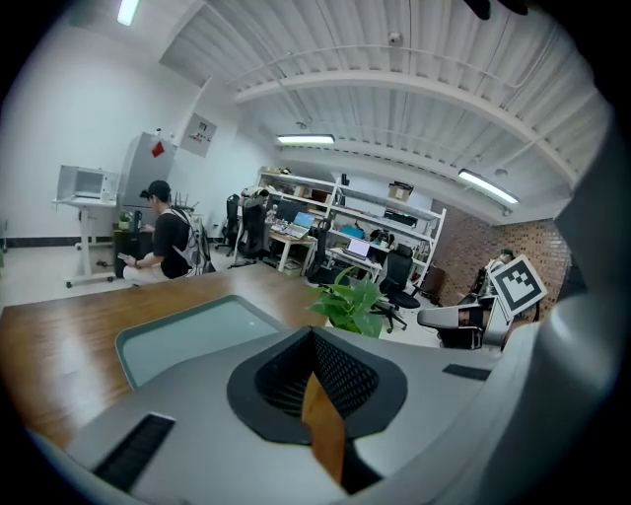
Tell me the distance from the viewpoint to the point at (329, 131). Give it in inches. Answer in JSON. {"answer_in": 102.9}
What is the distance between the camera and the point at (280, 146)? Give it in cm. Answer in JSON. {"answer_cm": 363.6}
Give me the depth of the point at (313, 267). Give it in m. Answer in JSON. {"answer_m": 1.860}
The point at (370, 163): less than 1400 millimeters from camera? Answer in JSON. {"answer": false}
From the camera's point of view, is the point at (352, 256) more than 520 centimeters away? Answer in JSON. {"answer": false}
